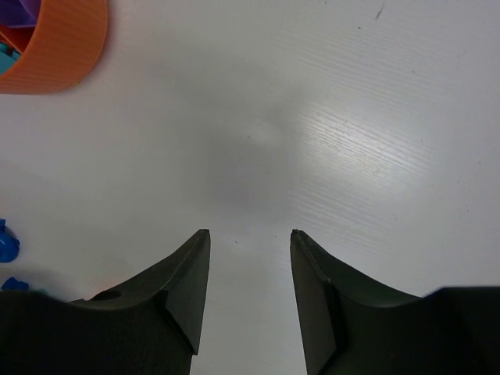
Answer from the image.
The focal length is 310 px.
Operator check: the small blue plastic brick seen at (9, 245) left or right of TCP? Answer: left
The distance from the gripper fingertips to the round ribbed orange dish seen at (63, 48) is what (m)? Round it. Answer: ~0.20 m
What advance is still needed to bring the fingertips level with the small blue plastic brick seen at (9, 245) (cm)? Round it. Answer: ~10 cm
